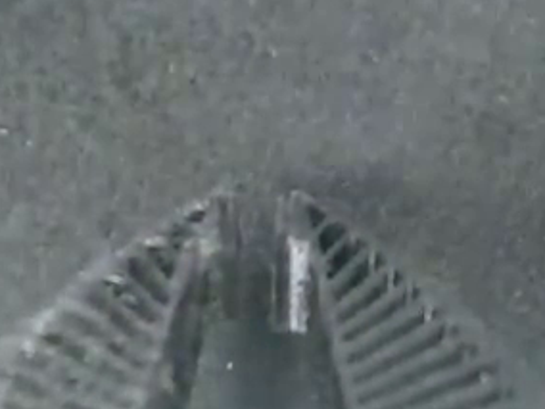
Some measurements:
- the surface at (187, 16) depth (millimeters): 156
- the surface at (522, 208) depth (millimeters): 154
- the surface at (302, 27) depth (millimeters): 156
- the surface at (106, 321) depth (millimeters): 105
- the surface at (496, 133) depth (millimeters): 153
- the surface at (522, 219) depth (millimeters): 154
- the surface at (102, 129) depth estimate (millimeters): 157
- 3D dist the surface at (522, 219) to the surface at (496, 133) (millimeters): 16
